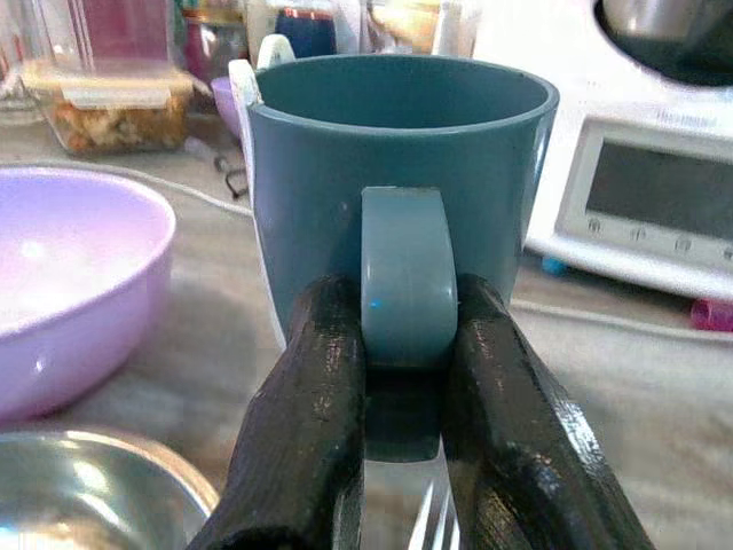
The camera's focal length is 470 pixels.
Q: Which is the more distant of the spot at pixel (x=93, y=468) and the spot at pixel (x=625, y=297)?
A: the spot at pixel (x=625, y=297)
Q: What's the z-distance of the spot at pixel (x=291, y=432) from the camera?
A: approx. 5.6cm
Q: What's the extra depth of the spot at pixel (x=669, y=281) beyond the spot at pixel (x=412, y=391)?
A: approx. 18.7cm
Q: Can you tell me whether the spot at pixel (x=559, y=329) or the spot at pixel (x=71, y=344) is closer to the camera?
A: the spot at pixel (x=71, y=344)
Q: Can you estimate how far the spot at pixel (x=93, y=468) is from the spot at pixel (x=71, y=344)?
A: approx. 3.9cm
